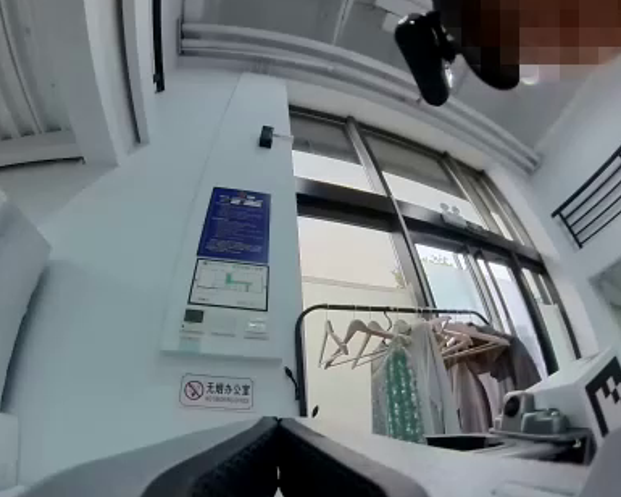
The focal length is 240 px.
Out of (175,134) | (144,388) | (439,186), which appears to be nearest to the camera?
(144,388)

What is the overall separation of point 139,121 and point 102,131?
324 millimetres

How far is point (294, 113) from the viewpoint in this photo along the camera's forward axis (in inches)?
135.65

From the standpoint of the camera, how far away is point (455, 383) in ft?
3.25

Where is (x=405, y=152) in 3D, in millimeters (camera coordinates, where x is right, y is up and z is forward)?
(1548, 1587, 3932)

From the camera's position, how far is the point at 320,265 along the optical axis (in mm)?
1661

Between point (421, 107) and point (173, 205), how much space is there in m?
4.14

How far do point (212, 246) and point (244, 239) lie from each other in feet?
0.48

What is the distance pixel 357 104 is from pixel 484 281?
2983 millimetres

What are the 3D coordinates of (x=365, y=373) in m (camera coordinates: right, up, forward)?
(0.275, -0.581, 1.051)

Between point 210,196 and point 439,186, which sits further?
point 439,186

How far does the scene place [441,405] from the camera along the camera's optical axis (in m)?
0.62

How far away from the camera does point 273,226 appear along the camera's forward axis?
1.18 m

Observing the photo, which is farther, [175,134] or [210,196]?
[175,134]

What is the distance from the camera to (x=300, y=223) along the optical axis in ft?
6.13

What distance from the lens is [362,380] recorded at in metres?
1.03

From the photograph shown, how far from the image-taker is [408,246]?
189.5 centimetres

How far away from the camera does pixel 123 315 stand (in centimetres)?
71.8

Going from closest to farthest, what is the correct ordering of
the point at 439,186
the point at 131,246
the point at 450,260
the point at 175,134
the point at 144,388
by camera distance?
1. the point at 144,388
2. the point at 131,246
3. the point at 175,134
4. the point at 450,260
5. the point at 439,186

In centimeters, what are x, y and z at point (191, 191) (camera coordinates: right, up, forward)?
(-61.8, 32.3, 121.1)

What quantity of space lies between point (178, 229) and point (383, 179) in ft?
6.68

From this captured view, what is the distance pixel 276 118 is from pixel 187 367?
2049 mm
